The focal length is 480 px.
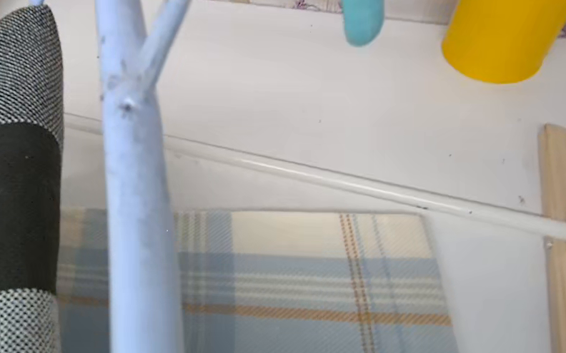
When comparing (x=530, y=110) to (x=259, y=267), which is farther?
(x=530, y=110)

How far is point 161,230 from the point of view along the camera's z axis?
3.25 inches

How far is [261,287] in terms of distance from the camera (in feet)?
1.302

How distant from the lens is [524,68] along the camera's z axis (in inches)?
21.86

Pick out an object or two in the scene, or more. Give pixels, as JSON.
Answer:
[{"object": "pale blue hanger", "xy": [133, 220]}]

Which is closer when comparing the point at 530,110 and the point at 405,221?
the point at 405,221

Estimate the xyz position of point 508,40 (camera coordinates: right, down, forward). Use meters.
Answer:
(0.196, -0.117, 0.529)

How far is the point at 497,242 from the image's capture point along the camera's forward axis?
0.452m

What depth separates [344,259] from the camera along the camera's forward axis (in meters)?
0.424

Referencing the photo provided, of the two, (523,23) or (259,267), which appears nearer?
(259,267)

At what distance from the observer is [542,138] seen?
516 millimetres

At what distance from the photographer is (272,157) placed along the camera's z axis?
0.483 metres

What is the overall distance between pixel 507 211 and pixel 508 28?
0.553ft

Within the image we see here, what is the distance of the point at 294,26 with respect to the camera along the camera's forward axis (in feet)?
1.972

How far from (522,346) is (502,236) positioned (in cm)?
8.6

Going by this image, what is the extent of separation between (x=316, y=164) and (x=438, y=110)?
0.136 meters

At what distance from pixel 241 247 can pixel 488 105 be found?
28.3 centimetres

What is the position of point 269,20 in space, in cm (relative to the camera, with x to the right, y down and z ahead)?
(-2.2, -17.6, 60.6)
